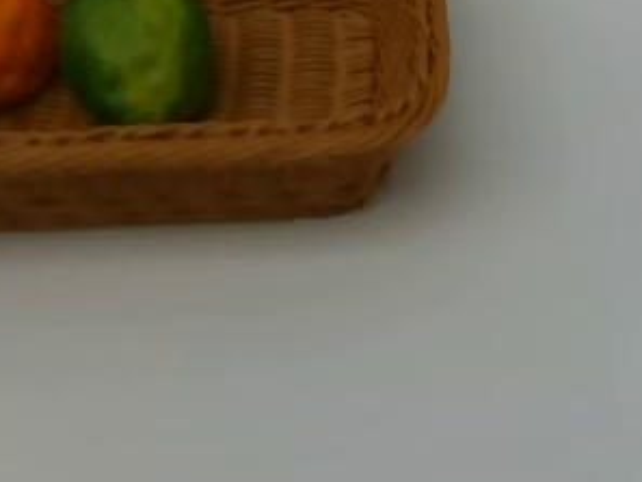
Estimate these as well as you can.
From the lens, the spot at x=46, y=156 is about 48.1 cm away.
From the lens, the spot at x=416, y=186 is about 54.4 cm away.
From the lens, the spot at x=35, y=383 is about 49.0 cm away.
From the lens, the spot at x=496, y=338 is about 47.7 cm away.
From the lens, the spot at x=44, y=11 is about 57.7 cm away.
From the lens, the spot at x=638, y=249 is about 50.2 cm away.
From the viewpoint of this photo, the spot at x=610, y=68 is 58.7 cm away.
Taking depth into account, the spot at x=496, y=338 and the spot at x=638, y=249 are 7.2 cm apart.
